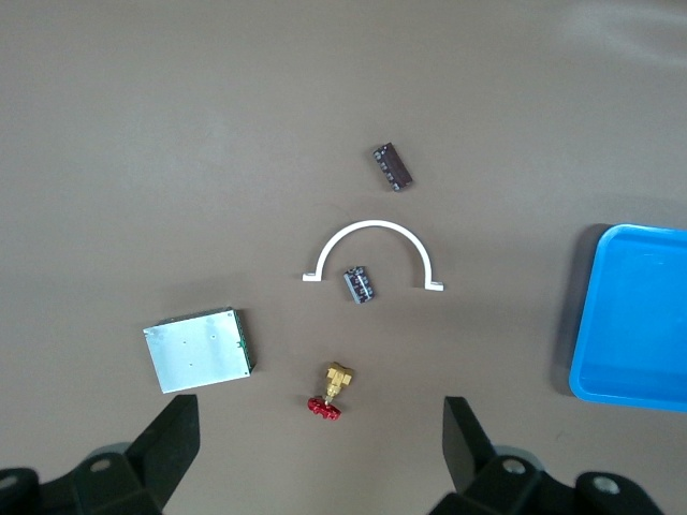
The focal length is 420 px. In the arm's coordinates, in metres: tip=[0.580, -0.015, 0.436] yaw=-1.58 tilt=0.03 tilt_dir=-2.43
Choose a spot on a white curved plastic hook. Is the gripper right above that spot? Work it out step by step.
White curved plastic hook: at (313, 276)
Spot straight below the gripper: (335, 272)
Gap right in the image ≈ -0.029 m
Gap up in the image ≈ -0.001 m
Image right, in the arm's axes = (cos(yaw), sin(yaw)) = (cos(-1.58), sin(-1.58)) = (-0.009, -1.000)
Image up, in the arm's axes = (-sin(yaw), cos(yaw)) = (1.000, -0.009)
Move = gap right · image right + gap up · image up = -0.029 · (-0.009, -1.000) + (-0.001) · (1.000, -0.009) = (-0.001, 0.029) m
New position = tip + move = (0.580, -0.015) + (-0.001, 0.029) = (0.579, 0.014) m
Distance to move = √((-0.001)² + 0.029²) = 0.029 m
Lined up (within 0.02 m)? 0.029 ≥ 0.02, so no
